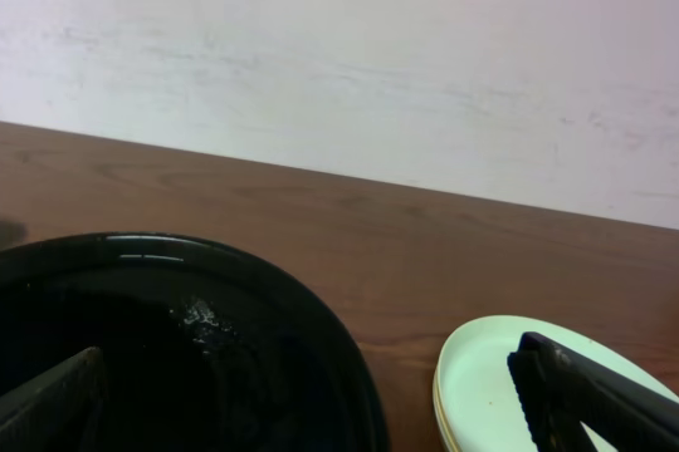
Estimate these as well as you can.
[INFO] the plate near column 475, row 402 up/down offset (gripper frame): 6.4 inches down.
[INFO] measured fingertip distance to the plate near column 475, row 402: 9.6 inches.
